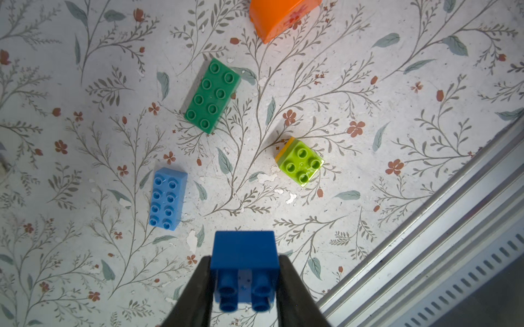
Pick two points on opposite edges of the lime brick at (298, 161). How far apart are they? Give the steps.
Actual size: about 3.2 cm
Edges: (287, 175), (309, 148)
Size in the image = sqrt((309 - 287)^2 + (175 - 148)^2) = 35 px
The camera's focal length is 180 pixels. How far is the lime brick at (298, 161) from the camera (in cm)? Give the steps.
Depth = focal length * actual size / size in the image = 180 * 3.2 / 35 = 16.5 cm
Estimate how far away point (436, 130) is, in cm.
19.2
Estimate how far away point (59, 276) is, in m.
0.268
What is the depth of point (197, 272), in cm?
8.1
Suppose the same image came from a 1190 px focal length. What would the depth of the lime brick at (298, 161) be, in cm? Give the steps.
Depth = focal length * actual size / size in the image = 1190 * 3.2 / 35 = 108.8 cm
